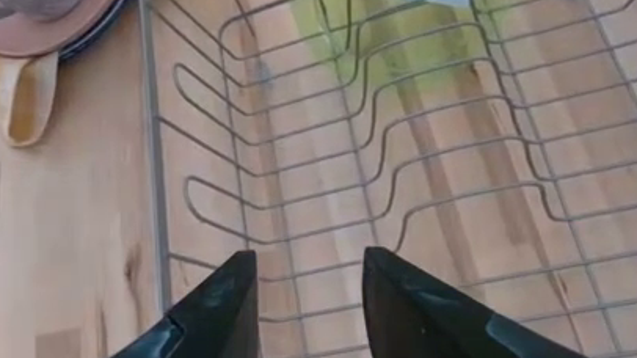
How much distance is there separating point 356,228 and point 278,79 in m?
0.147

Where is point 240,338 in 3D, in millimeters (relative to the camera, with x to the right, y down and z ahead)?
(-13, 26, 81)

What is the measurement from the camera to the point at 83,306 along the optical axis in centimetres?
39.5

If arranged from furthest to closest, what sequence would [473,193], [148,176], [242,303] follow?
[148,176]
[473,193]
[242,303]

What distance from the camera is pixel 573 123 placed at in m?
0.364

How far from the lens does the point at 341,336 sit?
348mm

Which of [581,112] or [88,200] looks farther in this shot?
[88,200]

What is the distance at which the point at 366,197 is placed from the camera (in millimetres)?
377

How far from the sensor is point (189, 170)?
0.419 m

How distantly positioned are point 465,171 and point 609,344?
13.4 centimetres

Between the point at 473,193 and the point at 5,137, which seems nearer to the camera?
the point at 473,193

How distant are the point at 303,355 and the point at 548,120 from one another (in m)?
0.234

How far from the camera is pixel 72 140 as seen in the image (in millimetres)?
456

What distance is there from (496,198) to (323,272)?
0.128m

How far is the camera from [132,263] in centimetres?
40.0

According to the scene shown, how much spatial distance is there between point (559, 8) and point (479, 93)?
3.41 inches

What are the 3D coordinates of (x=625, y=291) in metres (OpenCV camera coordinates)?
(0.182, 0.068, 0.324)

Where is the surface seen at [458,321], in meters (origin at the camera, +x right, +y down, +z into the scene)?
(0.020, 0.021, 0.075)

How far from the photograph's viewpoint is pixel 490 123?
37.8 cm

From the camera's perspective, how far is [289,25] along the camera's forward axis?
44.7cm

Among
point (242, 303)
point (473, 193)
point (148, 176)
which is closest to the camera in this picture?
point (242, 303)

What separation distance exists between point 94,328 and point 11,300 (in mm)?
93

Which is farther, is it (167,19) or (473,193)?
(167,19)
